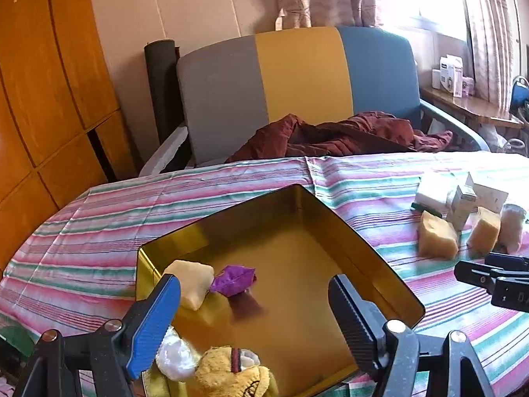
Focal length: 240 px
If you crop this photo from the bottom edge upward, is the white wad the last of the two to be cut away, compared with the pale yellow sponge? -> no
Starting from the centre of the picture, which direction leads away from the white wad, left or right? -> right
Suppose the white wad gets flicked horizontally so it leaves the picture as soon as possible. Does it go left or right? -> left
